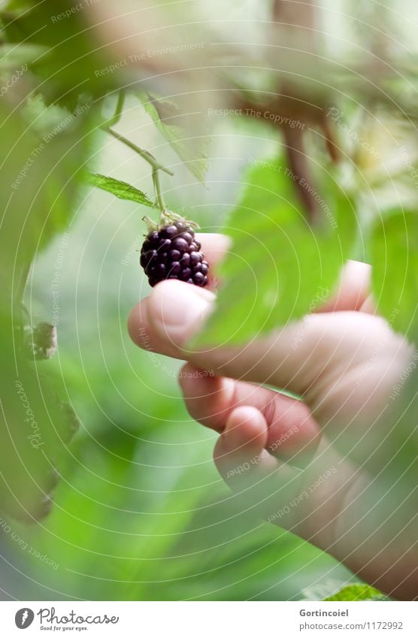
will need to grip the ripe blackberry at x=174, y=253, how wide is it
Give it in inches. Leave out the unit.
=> 0.6
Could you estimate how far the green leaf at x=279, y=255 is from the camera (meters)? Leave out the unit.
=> 0.196
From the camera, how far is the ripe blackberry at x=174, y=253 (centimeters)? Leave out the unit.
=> 23.0
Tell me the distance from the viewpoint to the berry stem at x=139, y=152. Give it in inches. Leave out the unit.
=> 9.4
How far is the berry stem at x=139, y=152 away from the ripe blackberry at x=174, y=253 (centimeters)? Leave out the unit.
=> 3.0
